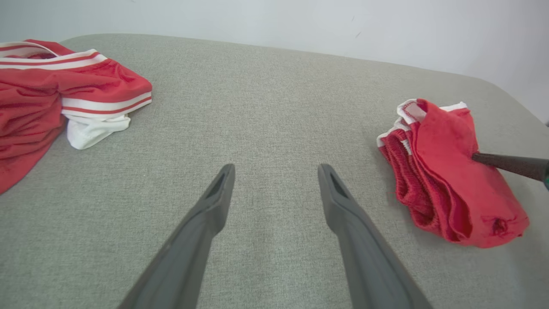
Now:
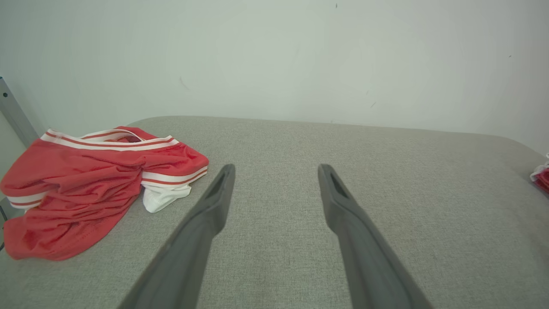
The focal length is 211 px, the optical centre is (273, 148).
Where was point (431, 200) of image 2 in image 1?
hidden
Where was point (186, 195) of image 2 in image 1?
[124, 128]
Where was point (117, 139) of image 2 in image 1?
[27, 56]
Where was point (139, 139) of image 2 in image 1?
[54, 55]
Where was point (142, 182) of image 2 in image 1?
[63, 111]
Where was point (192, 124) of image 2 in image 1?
[136, 42]
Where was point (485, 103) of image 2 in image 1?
[472, 42]
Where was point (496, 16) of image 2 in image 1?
out of view
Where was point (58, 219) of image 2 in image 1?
out of view
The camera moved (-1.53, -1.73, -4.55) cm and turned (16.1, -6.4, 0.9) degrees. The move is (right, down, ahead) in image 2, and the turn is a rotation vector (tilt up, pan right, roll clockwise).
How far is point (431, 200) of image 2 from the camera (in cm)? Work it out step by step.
Match in image 1: hidden, so can't triangulate
Depth: about 30.0 cm
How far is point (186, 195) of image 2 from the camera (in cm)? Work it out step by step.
Match in image 1: (124, 128)
Lens distortion: small
Without the rotation = (124, 128) rotated by (-16.1, 6.4, -0.9) degrees = (155, 189)
Shift in x = 155 - 186 = -31 px
Pixels from centre = 155 - 273 = -118 px
Depth = (focal length * move right - pixels from centre * move ahead) / shift = (211 * (-1.53) - (-118) * (-4.55)) / (-31) = (-322.83 - 536.9) / (-31) = -859.73 / (-31) = 27.7 cm
